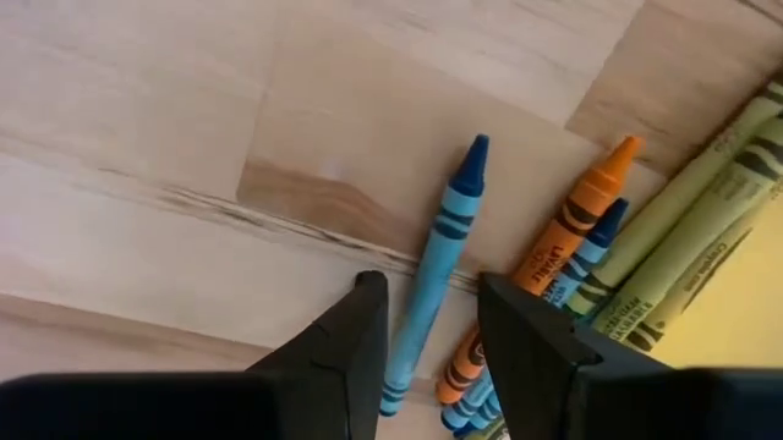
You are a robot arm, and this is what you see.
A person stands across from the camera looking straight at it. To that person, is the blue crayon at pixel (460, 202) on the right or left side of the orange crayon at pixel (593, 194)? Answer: right
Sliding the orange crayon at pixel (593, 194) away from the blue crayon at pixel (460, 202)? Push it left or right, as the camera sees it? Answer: right
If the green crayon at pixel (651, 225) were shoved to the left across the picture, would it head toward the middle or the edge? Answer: the middle
